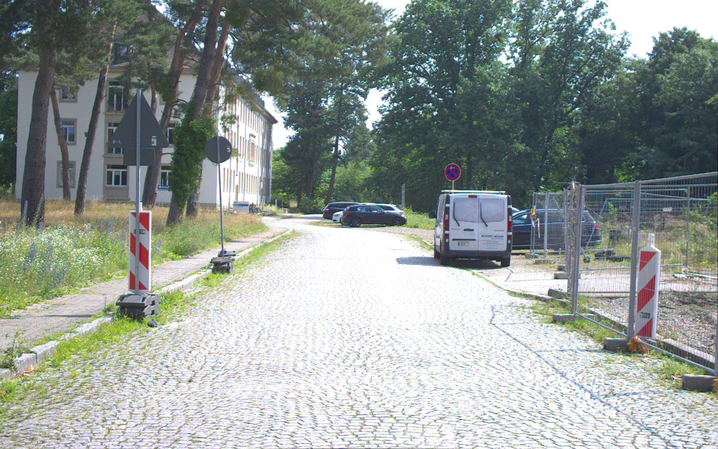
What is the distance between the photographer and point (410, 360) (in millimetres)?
12496

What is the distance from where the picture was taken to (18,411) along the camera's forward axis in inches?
370

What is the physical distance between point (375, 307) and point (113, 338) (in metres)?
5.55

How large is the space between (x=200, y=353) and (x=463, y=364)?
265 cm

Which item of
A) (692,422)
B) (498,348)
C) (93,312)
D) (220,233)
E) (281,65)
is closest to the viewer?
(692,422)

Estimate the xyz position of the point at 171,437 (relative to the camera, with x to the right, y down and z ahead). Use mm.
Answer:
(-1184, 1387, 8215)

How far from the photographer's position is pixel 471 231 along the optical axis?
33.5 meters

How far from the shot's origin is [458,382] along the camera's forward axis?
11151 mm

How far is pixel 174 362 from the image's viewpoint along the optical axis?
12.1 m

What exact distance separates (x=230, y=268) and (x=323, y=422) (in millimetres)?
19149

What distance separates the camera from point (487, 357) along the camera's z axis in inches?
511

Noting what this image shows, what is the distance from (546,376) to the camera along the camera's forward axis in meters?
11.9

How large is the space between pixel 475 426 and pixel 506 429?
0.21 m

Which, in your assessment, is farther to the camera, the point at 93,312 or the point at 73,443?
the point at 93,312

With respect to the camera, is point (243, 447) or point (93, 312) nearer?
point (243, 447)

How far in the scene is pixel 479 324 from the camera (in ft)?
55.7

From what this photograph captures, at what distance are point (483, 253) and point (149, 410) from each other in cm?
2463

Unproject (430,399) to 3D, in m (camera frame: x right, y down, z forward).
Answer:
(0.57, 1.39, 9.97)

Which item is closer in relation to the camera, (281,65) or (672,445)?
(672,445)

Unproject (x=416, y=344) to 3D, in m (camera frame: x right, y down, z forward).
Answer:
(0.66, 1.35, 14.03)

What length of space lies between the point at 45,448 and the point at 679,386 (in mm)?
6077

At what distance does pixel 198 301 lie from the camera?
790 inches

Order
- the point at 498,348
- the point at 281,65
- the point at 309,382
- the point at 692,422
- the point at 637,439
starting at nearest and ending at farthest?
the point at 637,439 < the point at 692,422 < the point at 309,382 < the point at 498,348 < the point at 281,65
